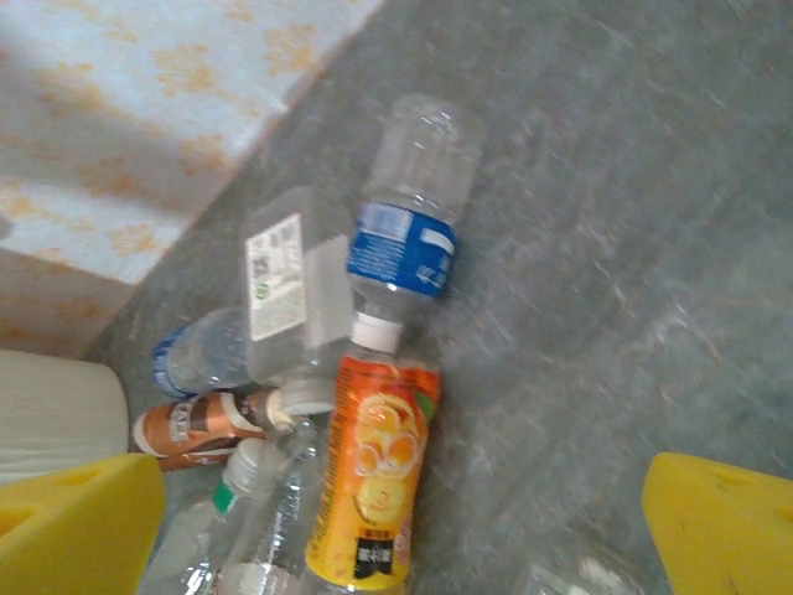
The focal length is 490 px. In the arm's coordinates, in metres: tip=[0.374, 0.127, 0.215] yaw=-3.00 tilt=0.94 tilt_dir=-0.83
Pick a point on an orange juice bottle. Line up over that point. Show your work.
Orange juice bottle: pixel (372, 490)
Going straight down, the gripper lands at: (642, 446)
Error right in the image ≈ -0.130 m
Error up in the image ≈ -0.024 m
Image right, in the arm's axes = (cos(yaw), sin(yaw)) = (cos(-3.00), sin(-3.00)) = (-0.990, -0.141)
Image up, in the arm's axes = (-sin(yaw), cos(yaw)) = (0.141, -0.990)
Move = error right * image right + error up * image up = -0.130 * (-0.990, -0.141) + (-0.024) * (0.141, -0.990) = (0.125, 0.042) m
New position = tip + move = (0.374, 0.127) + (0.125, 0.042) = (0.499, 0.169) m
Distance to move = sqrt(0.125^2 + 0.042^2) = 0.132 m
Lined up before the move (within 0.02 m)? 0.132 >= 0.02, so no
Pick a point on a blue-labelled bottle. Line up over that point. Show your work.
Blue-labelled bottle: pixel (403, 236)
Going straight down, the gripper lands at: (642, 446)
Error right in the image ≈ -0.104 m
Error up in the image ≈ 0.120 m
Image right, in the arm's axes = (cos(yaw), sin(yaw)) = (cos(-3.00), sin(-3.00)) = (-0.990, -0.141)
Image up, in the arm's axes = (-sin(yaw), cos(yaw)) = (0.141, -0.990)
Move = error right * image right + error up * image up = -0.104 * (-0.990, -0.141) + 0.120 * (0.141, -0.990) = (0.120, -0.104) m
New position = tip + move = (0.374, 0.127) + (0.120, -0.104) = (0.494, 0.023) m
Distance to move = sqrt(0.120^2 + (-0.104)^2) = 0.159 m
Lined up before the move (within 0.02 m)? 0.159 >= 0.02, so no
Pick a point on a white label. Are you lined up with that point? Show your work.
White label: pixel (288, 291)
Going straight down, the gripper lands at: (642, 446)
Error right in the image ≈ -0.211 m
Error up in the image ≈ 0.105 m
Image right, in the arm's axes = (cos(yaw), sin(yaw)) = (cos(-3.00), sin(-3.00)) = (-0.990, -0.141)
Image up, in the arm's axes = (-sin(yaw), cos(yaw)) = (0.141, -0.990)
Move = error right * image right + error up * image up = -0.211 * (-0.990, -0.141) + 0.105 * (0.141, -0.990) = (0.224, -0.074) m
New position = tip + move = (0.374, 0.127) + (0.224, -0.074) = (0.598, 0.053) m
Distance to move = sqrt(0.224^2 + (-0.074)^2) = 0.236 m
Lined up (within 0.02 m)? 0.236 >= 0.02, so no
